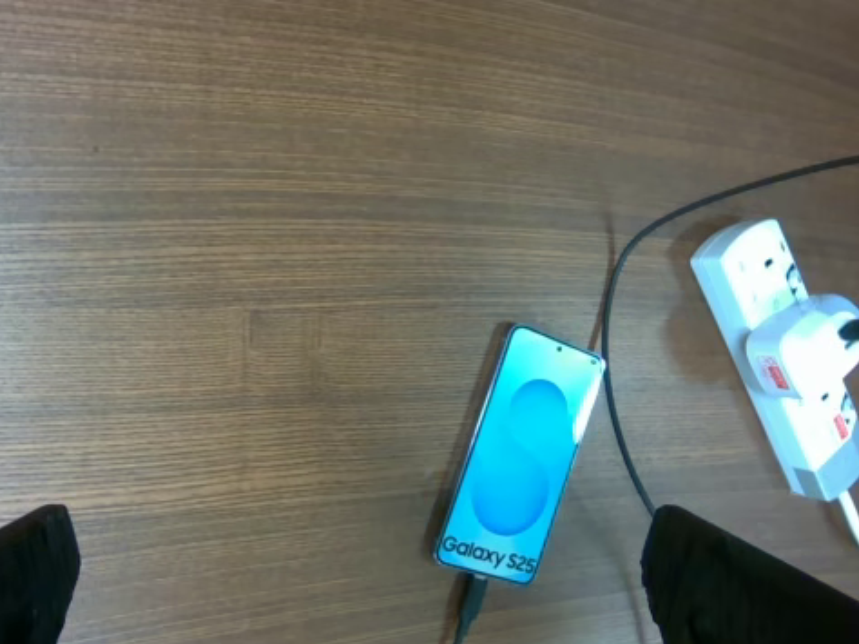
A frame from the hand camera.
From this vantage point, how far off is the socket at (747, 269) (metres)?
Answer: Somewhere near 0.374 metres.
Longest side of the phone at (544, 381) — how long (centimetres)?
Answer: It measures roughly 14.4 centimetres.
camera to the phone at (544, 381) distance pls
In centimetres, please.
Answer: About 35.0 centimetres from the camera.
